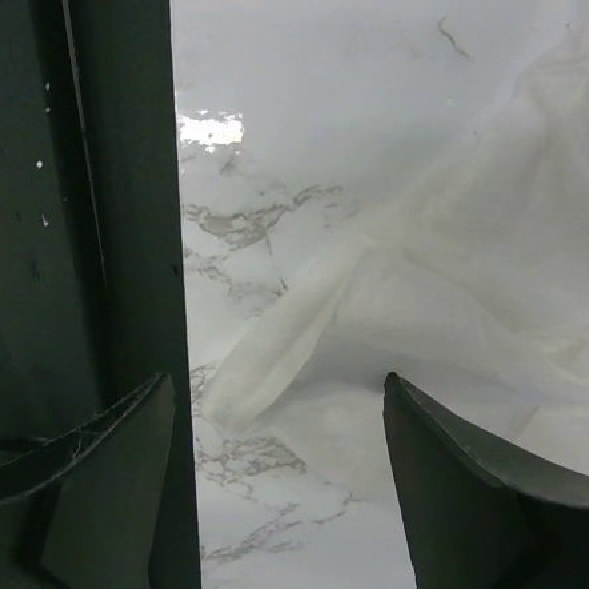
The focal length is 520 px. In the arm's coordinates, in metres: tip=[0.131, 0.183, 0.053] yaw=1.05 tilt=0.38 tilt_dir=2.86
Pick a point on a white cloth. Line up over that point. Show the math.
White cloth: pixel (533, 285)
Going straight down, the gripper lands at: (290, 317)
Gap right in the picture ≈ 0.082 m
Gap up in the picture ≈ 0.016 m
Picture right, in the arm's axes = (cos(yaw), sin(yaw)) = (cos(1.05), sin(1.05)) = (0.498, 0.867)
Picture up, in the arm's axes = (-sin(yaw), cos(yaw)) = (-0.867, 0.498)
Move = gap right × picture right + gap up × picture up = 0.082 × (0.498, 0.867) + 0.016 × (-0.867, 0.498) = (0.027, 0.079) m
New position = tip + move = (0.131, 0.183) + (0.027, 0.079) = (0.158, 0.262) m
Length of the move = √(0.027² + 0.079²) = 0.083 m
Lined up to begin with (within 0.02 m)? 0.083 ≥ 0.02, so no
